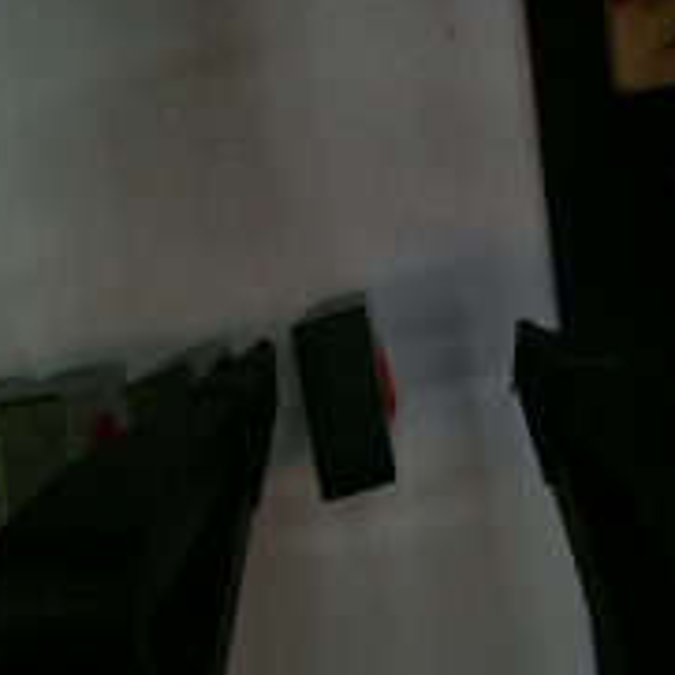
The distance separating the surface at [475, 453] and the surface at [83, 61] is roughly 156 mm.
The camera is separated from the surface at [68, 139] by 188 mm.
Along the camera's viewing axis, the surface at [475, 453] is 188 mm out.
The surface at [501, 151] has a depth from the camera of 177 mm.
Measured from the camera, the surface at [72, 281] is 193 mm away.
